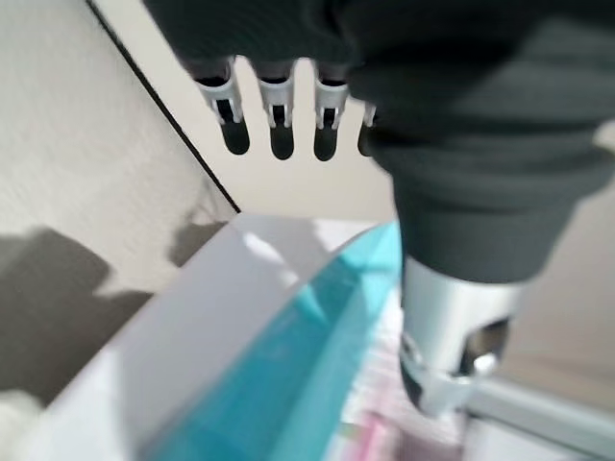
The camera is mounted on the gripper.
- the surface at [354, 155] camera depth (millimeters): 468
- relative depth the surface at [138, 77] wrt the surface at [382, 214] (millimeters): 87
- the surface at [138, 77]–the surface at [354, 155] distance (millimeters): 490
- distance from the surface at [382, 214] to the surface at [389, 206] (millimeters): 24
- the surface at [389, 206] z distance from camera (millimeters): 503
